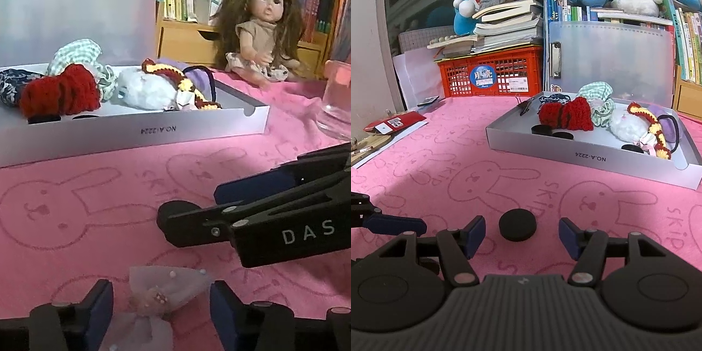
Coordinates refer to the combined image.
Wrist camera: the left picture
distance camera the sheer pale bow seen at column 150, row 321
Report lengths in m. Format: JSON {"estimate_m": 0.161}
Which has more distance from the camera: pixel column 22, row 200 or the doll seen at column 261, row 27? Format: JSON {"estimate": "doll seen at column 261, row 27"}
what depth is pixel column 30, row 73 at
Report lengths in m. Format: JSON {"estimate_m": 0.408}
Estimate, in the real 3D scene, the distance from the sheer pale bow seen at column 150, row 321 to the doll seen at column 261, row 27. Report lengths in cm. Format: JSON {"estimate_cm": 63.8}
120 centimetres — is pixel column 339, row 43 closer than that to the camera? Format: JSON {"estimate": true}
